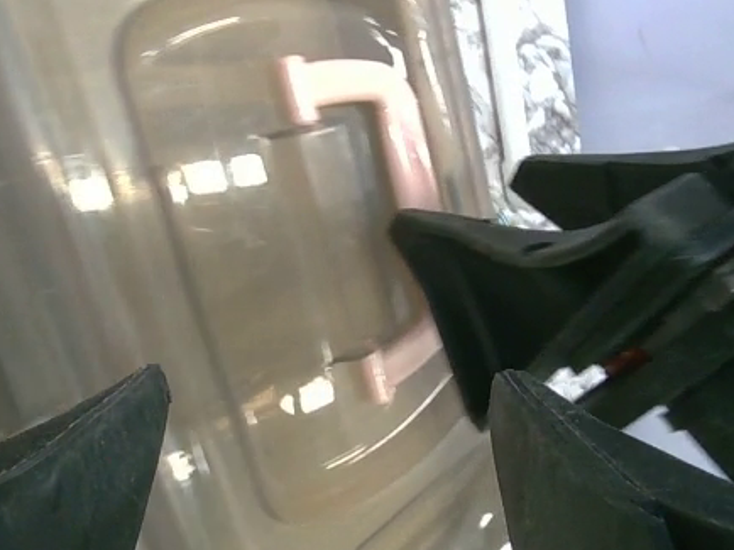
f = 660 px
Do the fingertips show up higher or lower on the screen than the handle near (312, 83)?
lower
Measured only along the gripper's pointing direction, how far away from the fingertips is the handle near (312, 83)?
roughly 4.4 inches
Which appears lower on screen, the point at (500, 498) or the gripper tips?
the point at (500, 498)
